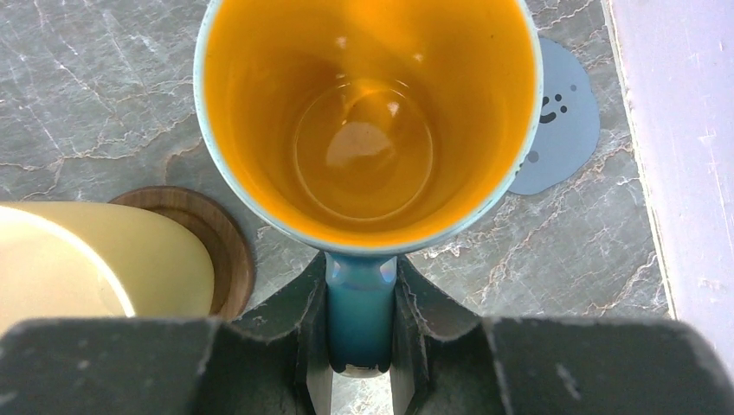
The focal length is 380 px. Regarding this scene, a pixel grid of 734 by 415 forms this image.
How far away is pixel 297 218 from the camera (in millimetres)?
92

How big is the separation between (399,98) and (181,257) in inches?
4.06

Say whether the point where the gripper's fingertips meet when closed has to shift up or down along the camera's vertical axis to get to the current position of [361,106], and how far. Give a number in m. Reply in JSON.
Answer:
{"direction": "up", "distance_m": 0.054}

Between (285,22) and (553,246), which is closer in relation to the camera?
(285,22)

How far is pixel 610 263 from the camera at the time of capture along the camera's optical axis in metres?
0.228

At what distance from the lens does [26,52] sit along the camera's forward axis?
0.186 m

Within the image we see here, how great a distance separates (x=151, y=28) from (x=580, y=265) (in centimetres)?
27.5

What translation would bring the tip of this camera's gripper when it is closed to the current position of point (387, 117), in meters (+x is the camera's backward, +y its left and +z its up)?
(0.011, -0.010, 0.051)

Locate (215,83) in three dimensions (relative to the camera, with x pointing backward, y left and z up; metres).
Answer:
(-0.088, 0.035, 0.029)

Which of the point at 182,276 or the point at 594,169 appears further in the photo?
the point at 594,169

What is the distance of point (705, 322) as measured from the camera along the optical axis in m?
0.240

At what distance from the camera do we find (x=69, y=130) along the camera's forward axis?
0.190 m

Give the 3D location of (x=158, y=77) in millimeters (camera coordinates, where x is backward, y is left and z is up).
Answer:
(-194, 108, 69)

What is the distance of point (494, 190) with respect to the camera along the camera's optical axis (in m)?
0.085

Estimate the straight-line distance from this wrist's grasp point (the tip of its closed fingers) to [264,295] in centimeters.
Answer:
8.3

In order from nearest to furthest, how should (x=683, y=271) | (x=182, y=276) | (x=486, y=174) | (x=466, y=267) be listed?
(x=486, y=174), (x=182, y=276), (x=466, y=267), (x=683, y=271)

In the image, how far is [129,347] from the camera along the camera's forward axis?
3.3 centimetres

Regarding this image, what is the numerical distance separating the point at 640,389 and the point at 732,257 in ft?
0.931

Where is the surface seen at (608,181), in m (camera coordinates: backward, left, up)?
(-0.226, -0.148, 0.016)

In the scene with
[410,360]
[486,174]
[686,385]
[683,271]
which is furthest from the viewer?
[683,271]

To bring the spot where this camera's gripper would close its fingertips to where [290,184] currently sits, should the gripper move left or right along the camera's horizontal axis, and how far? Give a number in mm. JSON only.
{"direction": "left", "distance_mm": 24}

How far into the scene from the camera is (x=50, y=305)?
6.21 inches

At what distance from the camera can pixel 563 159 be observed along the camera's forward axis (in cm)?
22.0

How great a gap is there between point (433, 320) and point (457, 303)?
0.014 meters

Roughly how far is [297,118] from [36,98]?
0.154 metres

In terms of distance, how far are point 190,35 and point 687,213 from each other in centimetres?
31.2
